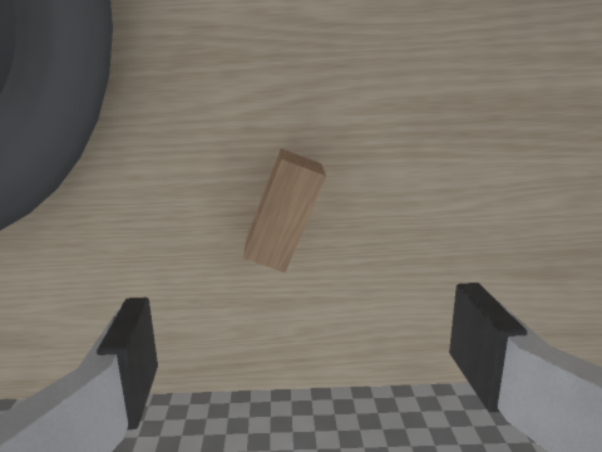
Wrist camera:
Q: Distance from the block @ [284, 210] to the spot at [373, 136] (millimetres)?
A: 56 mm.
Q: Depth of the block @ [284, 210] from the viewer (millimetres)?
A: 205 mm.
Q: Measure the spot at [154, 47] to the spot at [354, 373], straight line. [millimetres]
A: 198 mm.
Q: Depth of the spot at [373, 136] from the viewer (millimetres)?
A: 221 mm.
